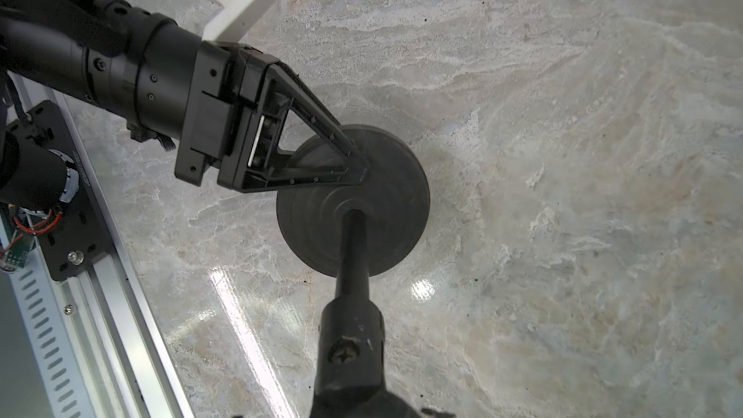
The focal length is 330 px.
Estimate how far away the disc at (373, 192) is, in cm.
22.6
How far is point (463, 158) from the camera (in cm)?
32.4
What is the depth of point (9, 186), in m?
0.307
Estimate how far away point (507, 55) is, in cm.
33.7
